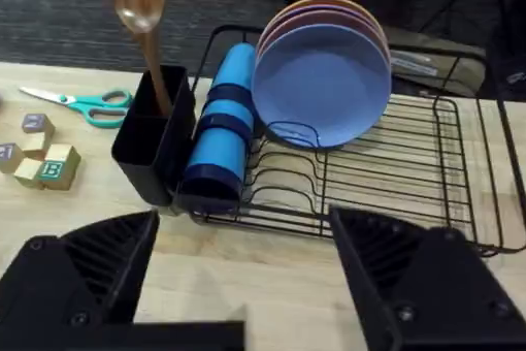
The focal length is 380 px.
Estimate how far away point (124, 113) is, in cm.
59.8
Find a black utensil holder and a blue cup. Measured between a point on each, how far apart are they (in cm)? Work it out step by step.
Black utensil holder: pixel (153, 174), depth ≈ 40.6 cm
Blue cup: pixel (215, 173), depth ≈ 43.2 cm
Difference in the image plane ≈ 6.5 cm
Depth difference = 43.2 − 40.6 = 2.6 cm
Straight-line distance = √(difference in the image plane² + depth difference²) = √(6.5² + 2.6²) = 7.0 cm
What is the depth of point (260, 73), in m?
0.490
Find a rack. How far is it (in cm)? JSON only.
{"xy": [427, 170], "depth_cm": 54.1}
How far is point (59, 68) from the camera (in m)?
0.664
